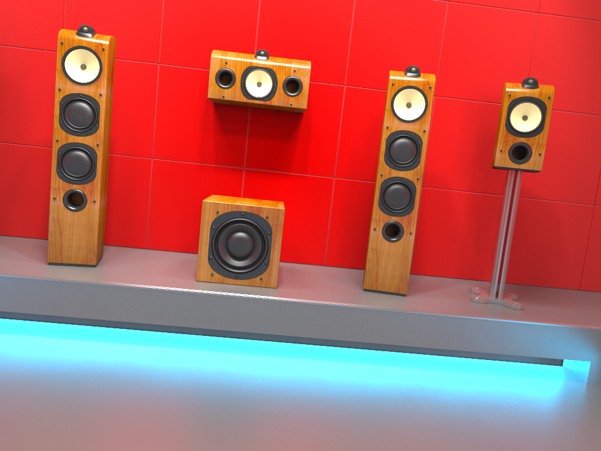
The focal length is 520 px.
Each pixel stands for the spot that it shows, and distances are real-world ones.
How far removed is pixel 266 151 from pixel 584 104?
1.79 meters

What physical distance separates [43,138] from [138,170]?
0.52 meters

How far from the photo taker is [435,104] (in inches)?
112

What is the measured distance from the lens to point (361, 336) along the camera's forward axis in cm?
218

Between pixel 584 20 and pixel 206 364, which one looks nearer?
pixel 206 364

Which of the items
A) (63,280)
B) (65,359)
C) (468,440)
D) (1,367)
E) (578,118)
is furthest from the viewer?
(578,118)

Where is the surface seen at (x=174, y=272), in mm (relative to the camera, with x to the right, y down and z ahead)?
(-588, 217, 2420)

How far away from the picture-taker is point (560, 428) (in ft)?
5.93

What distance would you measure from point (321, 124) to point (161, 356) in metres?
1.48

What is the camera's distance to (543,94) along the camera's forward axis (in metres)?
2.31

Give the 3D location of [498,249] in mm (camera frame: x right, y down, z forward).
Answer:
(940, 113, 2471)

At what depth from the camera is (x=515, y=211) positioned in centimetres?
243

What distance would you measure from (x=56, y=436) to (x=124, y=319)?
710 mm

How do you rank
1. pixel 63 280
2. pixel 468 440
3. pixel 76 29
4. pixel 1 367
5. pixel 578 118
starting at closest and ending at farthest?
pixel 468 440 → pixel 1 367 → pixel 63 280 → pixel 76 29 → pixel 578 118

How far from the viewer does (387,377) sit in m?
2.09

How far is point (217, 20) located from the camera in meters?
2.74

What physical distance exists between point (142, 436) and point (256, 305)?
29.9 inches

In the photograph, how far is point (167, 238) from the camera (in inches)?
113

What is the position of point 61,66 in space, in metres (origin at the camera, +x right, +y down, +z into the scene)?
(-1.01, -0.67, 2.20)

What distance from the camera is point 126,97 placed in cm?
277

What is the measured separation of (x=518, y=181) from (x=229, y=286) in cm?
141

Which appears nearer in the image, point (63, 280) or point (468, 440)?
point (468, 440)

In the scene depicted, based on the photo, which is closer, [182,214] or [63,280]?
[63,280]
